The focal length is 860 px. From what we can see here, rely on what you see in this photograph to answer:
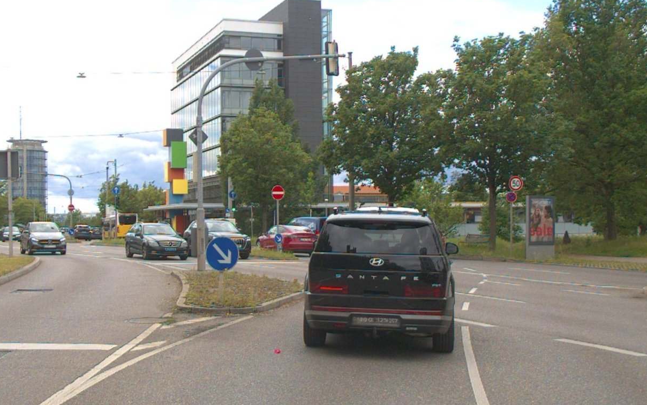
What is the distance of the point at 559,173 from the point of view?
45740 millimetres

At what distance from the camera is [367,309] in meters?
9.85

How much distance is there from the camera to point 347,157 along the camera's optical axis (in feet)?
152

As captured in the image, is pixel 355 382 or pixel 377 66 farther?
pixel 377 66

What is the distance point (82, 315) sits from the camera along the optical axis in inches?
592

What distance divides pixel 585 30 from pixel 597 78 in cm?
259

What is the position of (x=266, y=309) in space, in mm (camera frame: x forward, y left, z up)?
(15342, 1005, -1814)

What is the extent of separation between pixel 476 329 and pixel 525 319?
1691mm

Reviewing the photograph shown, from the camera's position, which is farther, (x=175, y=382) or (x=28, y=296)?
(x=28, y=296)

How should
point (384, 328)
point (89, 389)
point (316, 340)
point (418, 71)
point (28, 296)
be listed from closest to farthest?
point (89, 389)
point (384, 328)
point (316, 340)
point (28, 296)
point (418, 71)

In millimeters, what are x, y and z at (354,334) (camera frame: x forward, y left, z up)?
(9857, -354, -1427)

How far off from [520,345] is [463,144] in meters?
26.6

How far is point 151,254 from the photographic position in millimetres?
33997

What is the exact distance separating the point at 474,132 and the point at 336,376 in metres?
30.2

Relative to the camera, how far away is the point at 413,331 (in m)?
9.75

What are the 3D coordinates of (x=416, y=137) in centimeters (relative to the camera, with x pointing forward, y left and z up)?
(4521, -483, 321)

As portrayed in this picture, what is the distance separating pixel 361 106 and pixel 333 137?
310cm

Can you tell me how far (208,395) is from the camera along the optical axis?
318 inches

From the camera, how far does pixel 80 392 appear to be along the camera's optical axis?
8.05 metres

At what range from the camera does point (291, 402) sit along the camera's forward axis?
7919mm

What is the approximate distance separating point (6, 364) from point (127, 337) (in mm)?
2461

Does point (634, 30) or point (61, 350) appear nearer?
point (61, 350)

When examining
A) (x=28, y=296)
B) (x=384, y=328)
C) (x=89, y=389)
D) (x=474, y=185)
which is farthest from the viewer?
(x=474, y=185)
